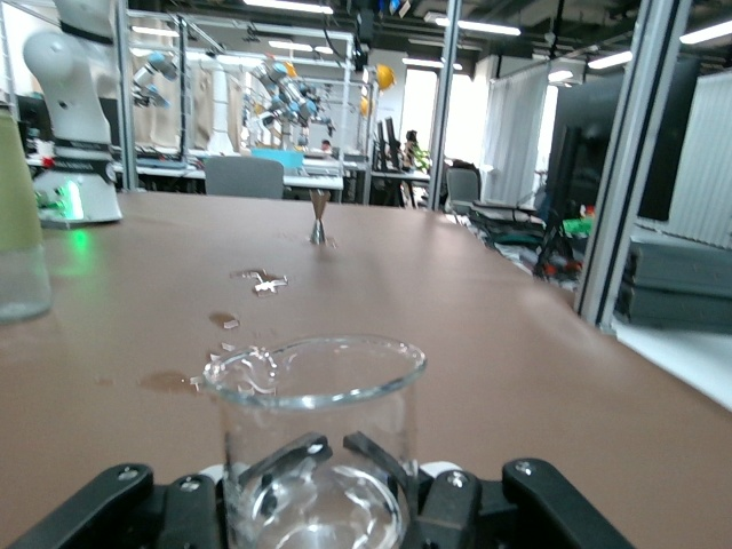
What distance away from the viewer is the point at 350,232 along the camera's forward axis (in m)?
1.21

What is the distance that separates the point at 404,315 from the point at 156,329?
328 millimetres

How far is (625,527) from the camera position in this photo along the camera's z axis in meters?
0.30

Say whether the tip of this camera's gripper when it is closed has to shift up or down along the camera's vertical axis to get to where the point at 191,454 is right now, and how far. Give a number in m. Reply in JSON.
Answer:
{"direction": "down", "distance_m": 0.074}

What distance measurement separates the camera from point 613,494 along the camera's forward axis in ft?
1.07

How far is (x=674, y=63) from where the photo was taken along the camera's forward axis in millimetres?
562

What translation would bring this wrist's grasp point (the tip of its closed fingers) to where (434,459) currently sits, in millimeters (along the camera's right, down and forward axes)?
(63, 85, 184)

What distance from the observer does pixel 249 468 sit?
0.09m

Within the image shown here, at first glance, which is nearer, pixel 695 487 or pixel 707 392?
pixel 695 487

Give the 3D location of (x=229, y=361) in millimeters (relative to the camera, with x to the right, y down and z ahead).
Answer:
(-39, 24, 123)

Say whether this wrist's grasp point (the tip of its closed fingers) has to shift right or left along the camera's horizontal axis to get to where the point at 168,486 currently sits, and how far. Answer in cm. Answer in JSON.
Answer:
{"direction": "left", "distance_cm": 3.9}

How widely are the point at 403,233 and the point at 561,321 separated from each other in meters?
0.65

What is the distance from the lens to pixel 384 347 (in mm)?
143

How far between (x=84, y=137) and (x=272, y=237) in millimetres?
462

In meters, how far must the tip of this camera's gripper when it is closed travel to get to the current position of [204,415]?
0.26

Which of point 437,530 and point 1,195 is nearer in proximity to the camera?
point 437,530

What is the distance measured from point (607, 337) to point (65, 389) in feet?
2.14

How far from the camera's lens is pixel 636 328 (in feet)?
2.30

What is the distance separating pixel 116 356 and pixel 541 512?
478 mm

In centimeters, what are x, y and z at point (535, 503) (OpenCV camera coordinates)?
(3.4, 4.7, 9.0)

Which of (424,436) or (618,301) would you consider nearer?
(424,436)

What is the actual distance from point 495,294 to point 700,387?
327 mm

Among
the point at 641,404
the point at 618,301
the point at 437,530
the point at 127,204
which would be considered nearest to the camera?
the point at 437,530

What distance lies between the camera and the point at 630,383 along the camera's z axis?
0.49m

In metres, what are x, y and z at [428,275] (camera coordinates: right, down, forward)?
(0.117, -0.003, 0.869)

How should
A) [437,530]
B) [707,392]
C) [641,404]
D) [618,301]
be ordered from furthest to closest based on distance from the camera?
1. [618,301]
2. [707,392]
3. [641,404]
4. [437,530]

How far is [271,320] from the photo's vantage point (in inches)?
23.06
